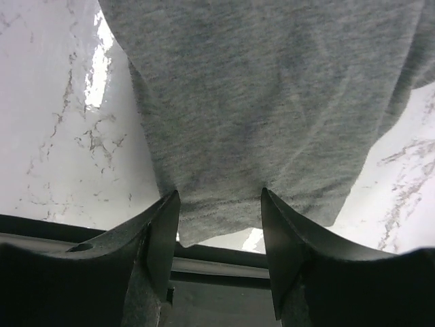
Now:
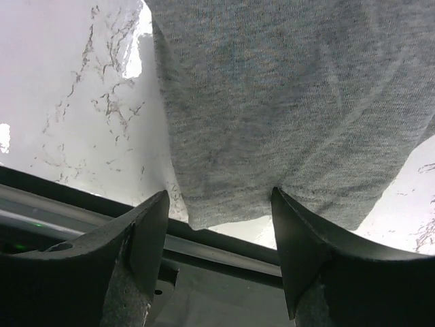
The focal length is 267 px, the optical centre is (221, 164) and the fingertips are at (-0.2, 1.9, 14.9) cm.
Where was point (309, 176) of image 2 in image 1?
[286, 184]
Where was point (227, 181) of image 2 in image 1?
[210, 196]
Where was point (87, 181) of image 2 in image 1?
[75, 215]
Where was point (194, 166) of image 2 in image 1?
[178, 185]
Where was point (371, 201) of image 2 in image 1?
[342, 198]
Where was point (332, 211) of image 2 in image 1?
[312, 213]
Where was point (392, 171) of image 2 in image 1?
[356, 169]
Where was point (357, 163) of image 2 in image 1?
[326, 167]
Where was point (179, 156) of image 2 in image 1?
[163, 178]
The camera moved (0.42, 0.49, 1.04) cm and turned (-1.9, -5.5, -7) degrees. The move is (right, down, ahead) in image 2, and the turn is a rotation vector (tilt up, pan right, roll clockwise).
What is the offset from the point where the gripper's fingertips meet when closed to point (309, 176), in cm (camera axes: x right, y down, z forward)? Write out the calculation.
Match in image 1: (286, 184)
Lens distortion: small
With the camera's turn undone = (286, 184) rotated by (1.9, 5.5, 7) degrees = (311, 185)
Disparity in y = 185 - 176 = 9 px, too small to triangulate
Depth by eye ≈ 13.8 cm
Right of the camera = (x - centre x) * depth / focal length = (309 - 221) * 13.8 / 267 = 4.5 cm
Down from the camera = (y - centre y) * depth / focal length = (176 - 164) * 13.8 / 267 = 0.6 cm
Offset = (right, down, depth) - fingertips = (4.5, 0.6, 13.8) - (-0.2, 1.9, 14.9) = (4.7, -1.3, -1.1) cm
Between the fingers? maybe
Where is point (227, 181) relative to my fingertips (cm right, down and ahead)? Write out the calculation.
Match in image 1: (210, 196)
Lens distortion: small
With the camera's turn undone = (210, 196) rotated by (1.9, 5.5, 7) degrees = (232, 187)
Disparity in y = 187 - 181 = 6 px, too small to triangulate
Depth by eye ≈ 14.2 cm
Right of the camera = (x - centre x) * depth / focal length = (227 - 221) * 14.2 / 267 = 0.3 cm
Down from the camera = (y - centre y) * depth / focal length = (181 - 164) * 14.2 / 267 = 0.9 cm
Offset = (right, down, depth) - fingertips = (0.3, 0.9, 14.2) - (-0.2, 1.9, 14.9) = (0.5, -1.0, -0.7) cm
Between the fingers? maybe
